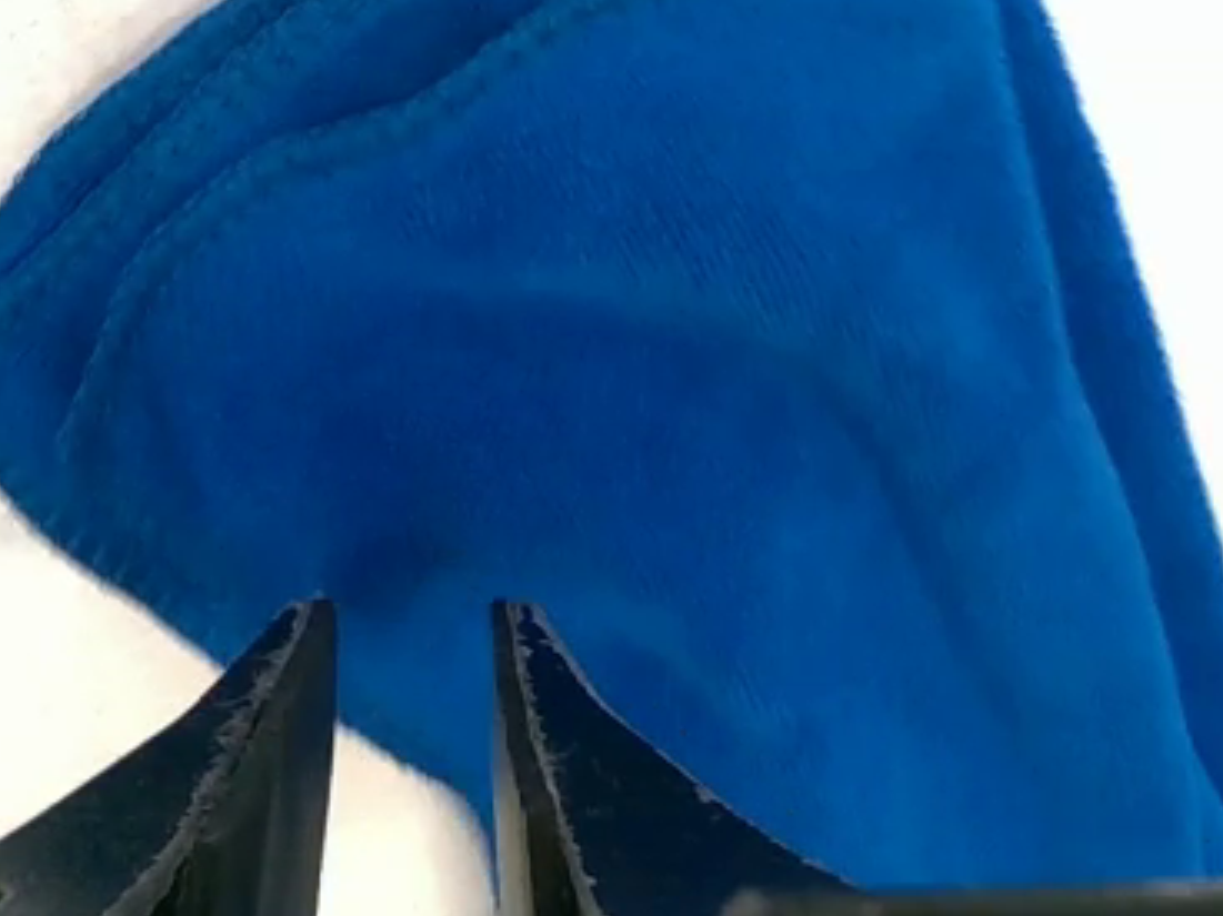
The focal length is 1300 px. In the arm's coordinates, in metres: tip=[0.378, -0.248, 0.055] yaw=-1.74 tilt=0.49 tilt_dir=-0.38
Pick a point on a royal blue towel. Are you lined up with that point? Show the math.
Royal blue towel: pixel (618, 241)
Where the gripper would land: (398, 492)
Error right in the picture ≈ 0.028 m
Error up in the picture ≈ 0.035 m
Picture right, in the arm's axes = (cos(yaw), sin(yaw)) = (cos(-1.74), sin(-1.74)) = (-0.168, -0.986)
Picture up, in the arm's axes = (-sin(yaw), cos(yaw)) = (0.986, -0.168)
Move = error right × picture right + error up × picture up = 0.028 × (-0.168, -0.986) + 0.035 × (0.986, -0.168) = (0.030, -0.033) m
Target = tip + move = (0.378, -0.248) + (0.030, -0.033) = (0.408, -0.281) m
Distance to move = √(0.030² + (-0.033)²) = 0.045 m
Lined up (within 0.02 m)? 0.045 ≥ 0.02, so no
